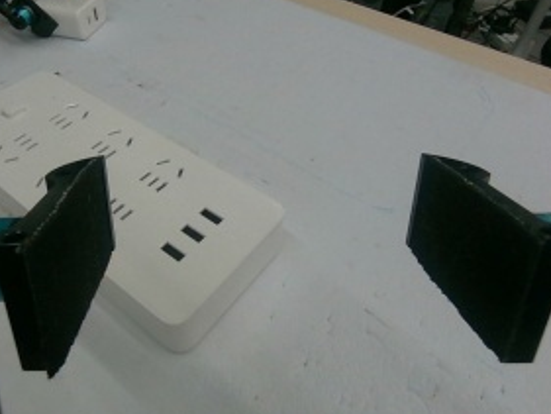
Prompt: how far away is the spot at 389,389 from the camera in this shot
Give it in centimetres.
Response: 19.6

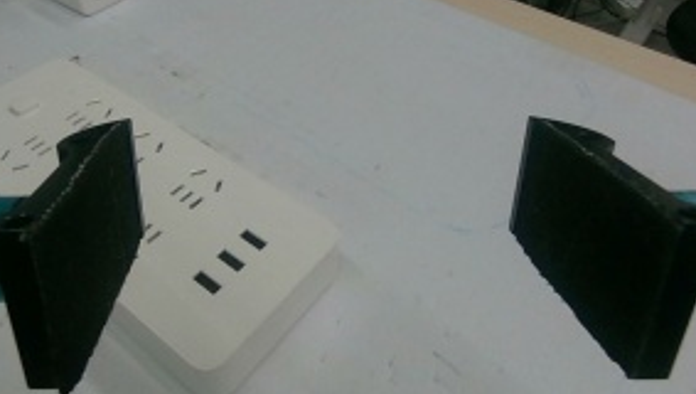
Prompt: how far away is the spot at 522,6 from the camera in this shot
Give it in centimetres.
Response: 46.9

